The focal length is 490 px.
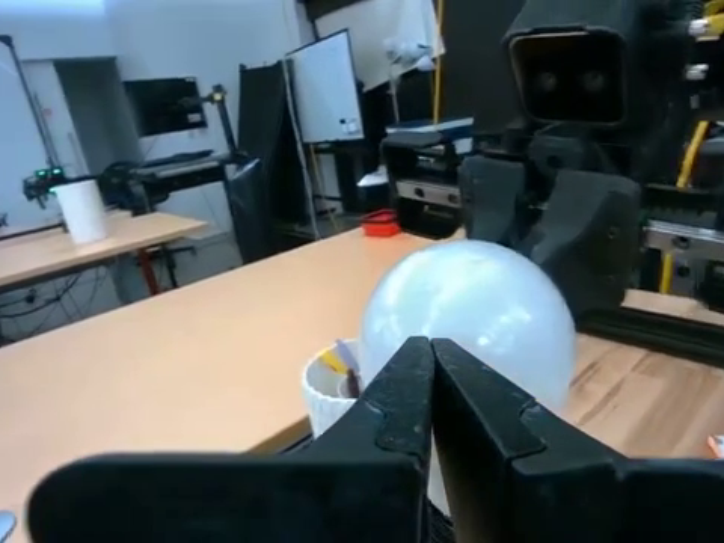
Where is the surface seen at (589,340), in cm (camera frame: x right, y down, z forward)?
(31.0, 9.3, 65.4)

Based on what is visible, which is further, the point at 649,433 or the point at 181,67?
the point at 181,67

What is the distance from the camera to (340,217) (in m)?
3.917

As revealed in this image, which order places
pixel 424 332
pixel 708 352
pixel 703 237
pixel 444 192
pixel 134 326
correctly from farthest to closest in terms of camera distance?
pixel 134 326
pixel 708 352
pixel 444 192
pixel 703 237
pixel 424 332

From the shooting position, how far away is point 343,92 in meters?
3.570

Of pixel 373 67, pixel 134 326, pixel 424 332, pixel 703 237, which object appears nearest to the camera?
pixel 424 332

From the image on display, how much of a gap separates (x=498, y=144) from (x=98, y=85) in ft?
14.033

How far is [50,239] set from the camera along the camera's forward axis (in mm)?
2239

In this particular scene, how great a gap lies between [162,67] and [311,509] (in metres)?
4.412

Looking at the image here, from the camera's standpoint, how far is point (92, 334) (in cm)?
100.0

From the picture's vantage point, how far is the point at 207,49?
12.862 ft

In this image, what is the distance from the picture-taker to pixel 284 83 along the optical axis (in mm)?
3604

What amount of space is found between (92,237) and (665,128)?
2250mm

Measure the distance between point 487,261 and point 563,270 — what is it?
0.056m

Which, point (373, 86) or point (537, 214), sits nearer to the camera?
point (537, 214)

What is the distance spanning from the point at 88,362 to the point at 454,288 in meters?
0.907

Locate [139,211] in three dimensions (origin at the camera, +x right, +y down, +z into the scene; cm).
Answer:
(-126.9, -34.0, 281.5)

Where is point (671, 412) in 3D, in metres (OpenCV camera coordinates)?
(0.320, 0.145, 0.489)

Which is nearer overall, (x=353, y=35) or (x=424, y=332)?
(x=424, y=332)

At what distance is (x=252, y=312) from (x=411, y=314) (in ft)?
2.856

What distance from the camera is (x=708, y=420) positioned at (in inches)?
18.45

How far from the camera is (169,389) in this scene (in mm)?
718

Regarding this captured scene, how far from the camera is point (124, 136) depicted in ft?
12.481
